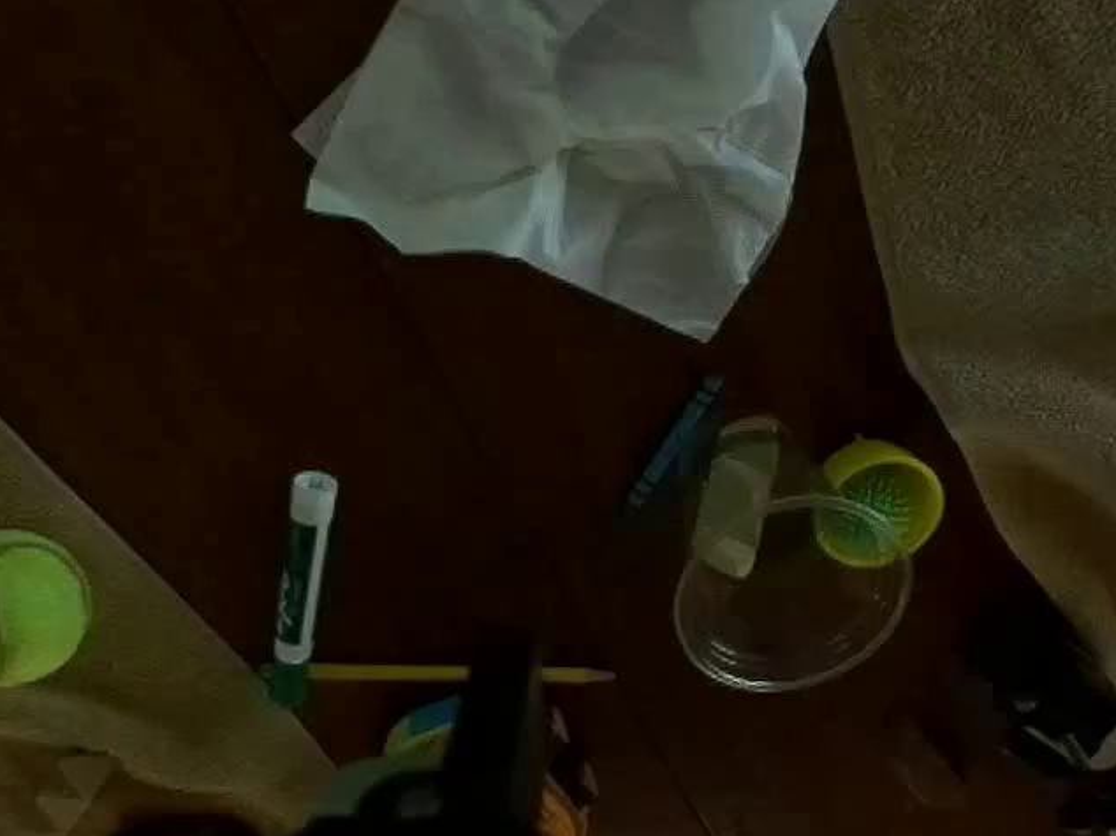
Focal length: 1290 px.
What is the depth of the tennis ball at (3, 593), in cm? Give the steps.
Physical size ≈ 6.2 cm
Edge pixels: (3, 530), (3, 685)
Apparent size = 685 - 530 = 155 px
Distance from the camera = focal length · physical size / apparent size = 1290 · 6.2 / 155 = 51.6 cm
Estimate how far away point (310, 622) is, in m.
0.582
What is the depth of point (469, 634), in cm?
62.4
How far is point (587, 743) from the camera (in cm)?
67.8
